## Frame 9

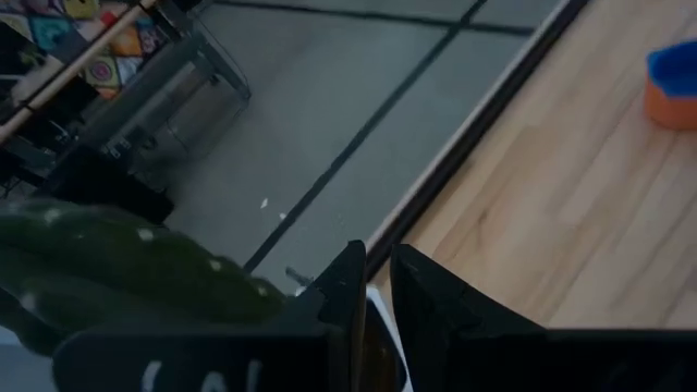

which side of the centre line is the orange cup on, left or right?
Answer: Right
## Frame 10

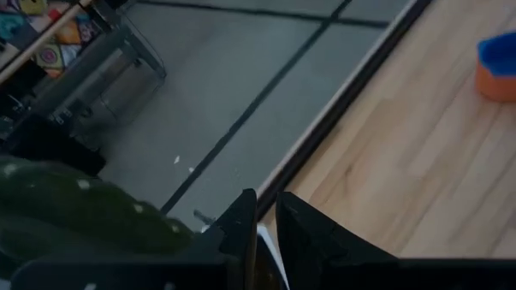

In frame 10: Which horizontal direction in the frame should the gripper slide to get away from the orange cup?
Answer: Left
